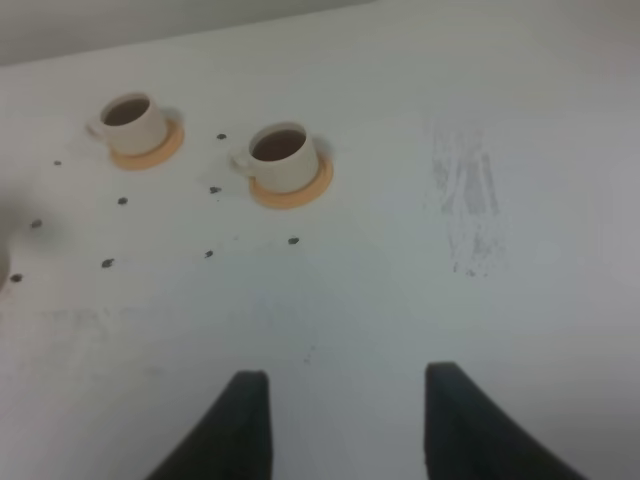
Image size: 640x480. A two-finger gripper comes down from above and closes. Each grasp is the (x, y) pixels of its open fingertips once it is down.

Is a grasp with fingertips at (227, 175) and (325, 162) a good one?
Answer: Yes

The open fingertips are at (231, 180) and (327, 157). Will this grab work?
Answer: Yes

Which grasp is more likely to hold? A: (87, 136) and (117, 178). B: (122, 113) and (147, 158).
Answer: B

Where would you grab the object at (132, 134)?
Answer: [[98, 159], [173, 110]]

